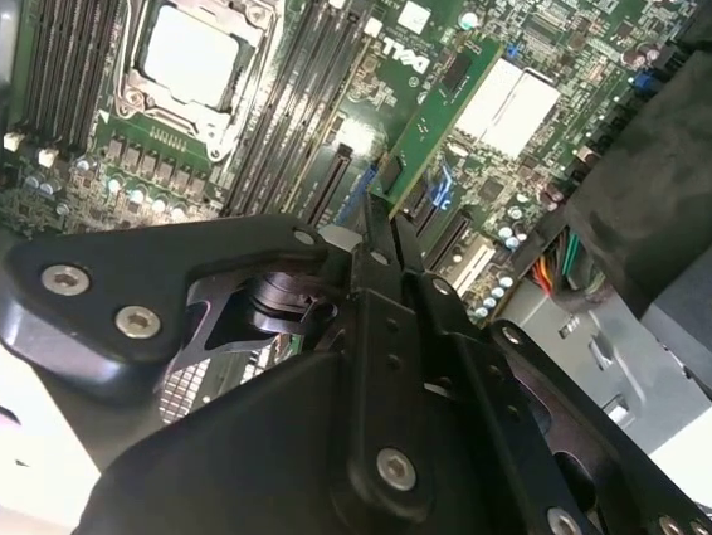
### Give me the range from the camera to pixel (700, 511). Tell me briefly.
9.2 cm, roughly.

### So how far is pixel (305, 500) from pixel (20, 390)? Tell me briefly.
Straight line: 4.6 cm.

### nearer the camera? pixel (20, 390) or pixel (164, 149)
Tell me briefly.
Pixel (20, 390), I think.

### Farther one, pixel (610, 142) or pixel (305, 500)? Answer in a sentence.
My answer is pixel (610, 142).

